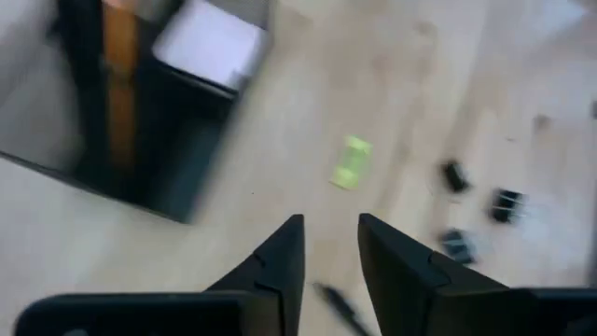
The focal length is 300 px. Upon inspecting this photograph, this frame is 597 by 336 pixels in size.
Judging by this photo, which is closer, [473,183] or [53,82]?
[53,82]

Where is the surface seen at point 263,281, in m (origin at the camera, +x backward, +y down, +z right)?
(-0.061, 0.022, -0.008)

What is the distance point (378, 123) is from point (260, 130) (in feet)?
0.385

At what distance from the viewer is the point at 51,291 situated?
21.4 centimetres

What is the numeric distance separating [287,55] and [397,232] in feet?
0.850

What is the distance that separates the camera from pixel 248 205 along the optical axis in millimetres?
257

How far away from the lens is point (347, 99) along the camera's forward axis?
30.3cm

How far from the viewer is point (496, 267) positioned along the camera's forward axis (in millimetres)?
284

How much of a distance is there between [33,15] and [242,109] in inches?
7.91

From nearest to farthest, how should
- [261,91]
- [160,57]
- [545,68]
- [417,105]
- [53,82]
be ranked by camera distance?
[53,82] → [160,57] → [261,91] → [417,105] → [545,68]

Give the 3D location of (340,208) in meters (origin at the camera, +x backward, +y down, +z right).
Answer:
(-0.271, 0.032, 0.036)

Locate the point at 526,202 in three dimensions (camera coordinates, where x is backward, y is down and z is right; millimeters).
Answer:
(-310, 31, 234)

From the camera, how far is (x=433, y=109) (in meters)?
0.320

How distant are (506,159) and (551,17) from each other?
0.778 ft

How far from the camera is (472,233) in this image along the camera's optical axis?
0.947ft

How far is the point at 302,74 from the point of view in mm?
302

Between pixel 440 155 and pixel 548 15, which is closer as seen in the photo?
pixel 440 155

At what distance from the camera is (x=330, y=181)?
0.905 ft

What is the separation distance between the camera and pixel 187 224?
0.243 metres

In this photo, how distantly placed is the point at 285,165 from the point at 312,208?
0.045m

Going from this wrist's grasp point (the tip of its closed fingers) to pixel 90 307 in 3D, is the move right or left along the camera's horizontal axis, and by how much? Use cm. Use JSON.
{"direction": "left", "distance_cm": 3.5}

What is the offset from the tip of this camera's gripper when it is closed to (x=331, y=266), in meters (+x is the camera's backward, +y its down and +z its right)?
(-0.146, 0.061, 0.016)

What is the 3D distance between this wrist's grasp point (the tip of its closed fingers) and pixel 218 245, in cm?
15.9

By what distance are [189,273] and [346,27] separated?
289 mm

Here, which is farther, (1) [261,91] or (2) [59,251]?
(1) [261,91]

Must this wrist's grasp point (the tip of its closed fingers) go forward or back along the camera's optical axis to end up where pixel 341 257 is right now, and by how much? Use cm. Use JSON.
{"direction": "forward", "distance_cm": 15.0}

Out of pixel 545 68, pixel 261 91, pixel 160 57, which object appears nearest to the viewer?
pixel 160 57
